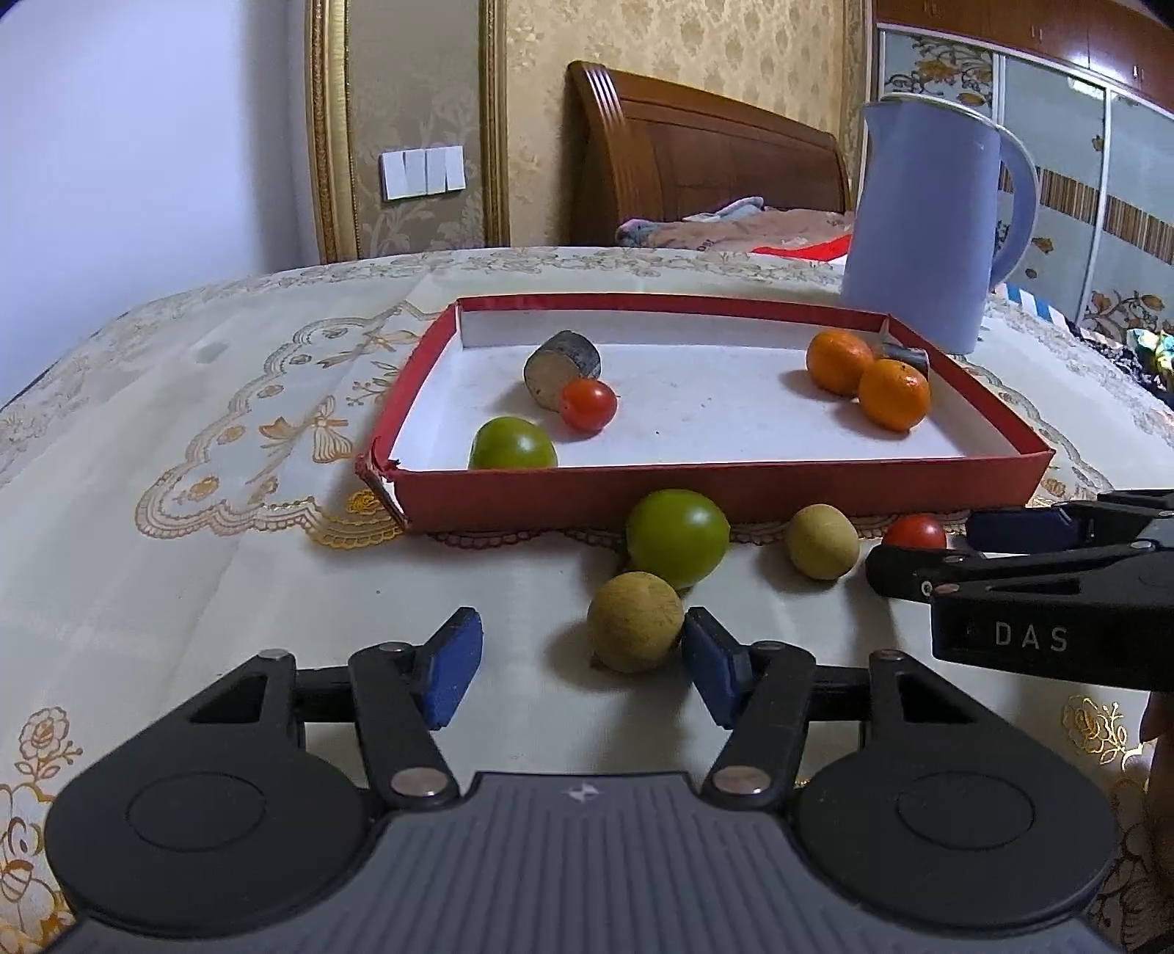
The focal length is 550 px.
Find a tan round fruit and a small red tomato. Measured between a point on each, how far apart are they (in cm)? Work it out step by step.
Tan round fruit: at (637, 614), depth ~ 14.4 cm
Small red tomato: at (588, 402), depth ~ 25.1 cm
Gap across the image ~ 7.4 cm
Depth gap = 25.1 - 14.4 = 10.7 cm
Total distance = sqrt(gap across the image**2 + depth gap**2) = sqrt(7.4**2 + 10.7**2) = 13.0 cm
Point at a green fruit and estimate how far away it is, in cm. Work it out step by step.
Position in the image: (679, 534)
Opposite edges: (631, 512), (721, 558)
Size in pixels = sqrt((721 - 631)**2 + (558 - 512)**2) = 101 px
True size ~ 3.3 cm
Depth = focal length * true size / size in pixels = 550 * 3.3 / 101 = 18.0 cm
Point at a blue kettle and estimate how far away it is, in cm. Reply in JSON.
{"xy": [923, 263], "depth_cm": 37.6}
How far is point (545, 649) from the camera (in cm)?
16.2
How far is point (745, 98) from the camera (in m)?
1.49
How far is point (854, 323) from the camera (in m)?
0.35
